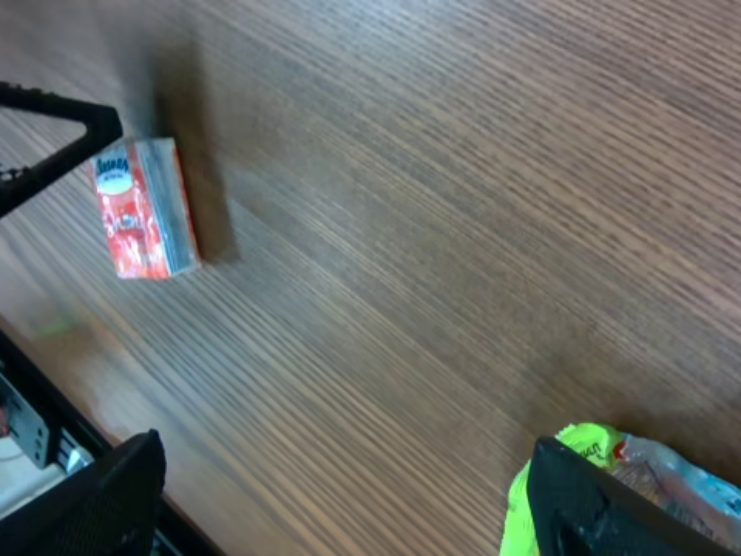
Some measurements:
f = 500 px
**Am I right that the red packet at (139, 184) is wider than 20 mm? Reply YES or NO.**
YES

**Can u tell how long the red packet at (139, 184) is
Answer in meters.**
about 0.075 m

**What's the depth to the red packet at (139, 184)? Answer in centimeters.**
about 26.5 cm

